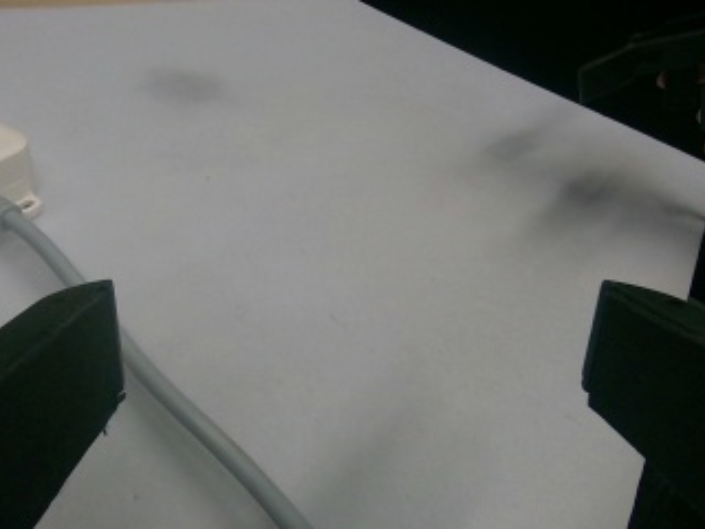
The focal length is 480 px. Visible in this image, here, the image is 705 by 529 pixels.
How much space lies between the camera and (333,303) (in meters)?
0.222

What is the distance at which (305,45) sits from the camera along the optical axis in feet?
1.509

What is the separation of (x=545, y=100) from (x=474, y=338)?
392 mm

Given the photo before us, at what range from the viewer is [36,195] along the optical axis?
21.5 centimetres

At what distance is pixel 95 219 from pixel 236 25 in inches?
12.32

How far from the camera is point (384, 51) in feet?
1.668

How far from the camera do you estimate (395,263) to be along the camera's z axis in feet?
0.843

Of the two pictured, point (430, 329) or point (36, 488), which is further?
point (430, 329)

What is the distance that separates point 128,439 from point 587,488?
0.556 feet

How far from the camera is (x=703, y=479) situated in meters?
0.069

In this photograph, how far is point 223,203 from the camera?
252 millimetres

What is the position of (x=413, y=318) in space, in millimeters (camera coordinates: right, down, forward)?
(28, 26, 231)

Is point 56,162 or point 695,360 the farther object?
point 56,162

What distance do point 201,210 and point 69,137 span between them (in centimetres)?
9.2

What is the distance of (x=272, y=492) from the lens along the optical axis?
0.141 m

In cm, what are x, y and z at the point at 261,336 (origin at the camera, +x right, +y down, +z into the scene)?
(-3.8, 3.0, 19.6)

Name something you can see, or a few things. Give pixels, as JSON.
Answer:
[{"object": "grey round cable", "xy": [172, 391]}]

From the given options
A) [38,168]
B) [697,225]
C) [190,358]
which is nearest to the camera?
[190,358]
